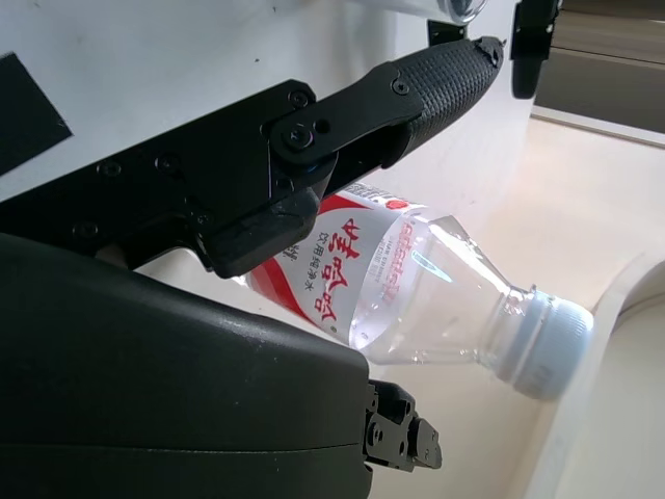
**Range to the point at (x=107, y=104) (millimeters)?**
About 147mm from the camera.

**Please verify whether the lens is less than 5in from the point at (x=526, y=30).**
Nope.

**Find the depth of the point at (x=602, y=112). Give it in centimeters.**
About 117.5cm.

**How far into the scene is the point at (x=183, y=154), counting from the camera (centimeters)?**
About 7.3cm from the camera.

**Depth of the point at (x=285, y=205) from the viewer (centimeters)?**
It's 8.0cm away.

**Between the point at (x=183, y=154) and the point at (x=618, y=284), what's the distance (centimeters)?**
Approximately 87.7cm.

